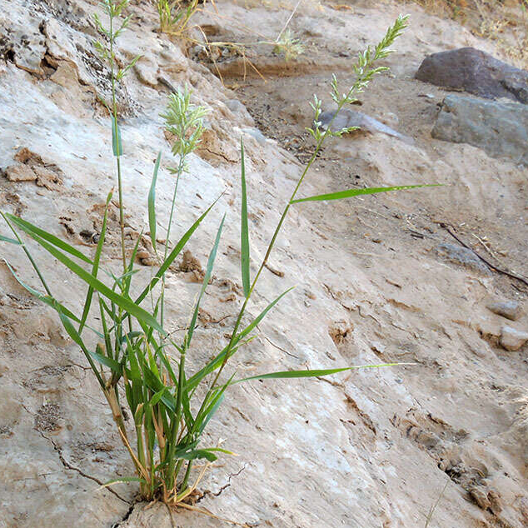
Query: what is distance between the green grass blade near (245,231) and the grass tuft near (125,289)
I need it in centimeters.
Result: 9.1 centimetres.
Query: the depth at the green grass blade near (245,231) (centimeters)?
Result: 52.4 centimetres.
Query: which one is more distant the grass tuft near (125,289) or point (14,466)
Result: Point (14,466).
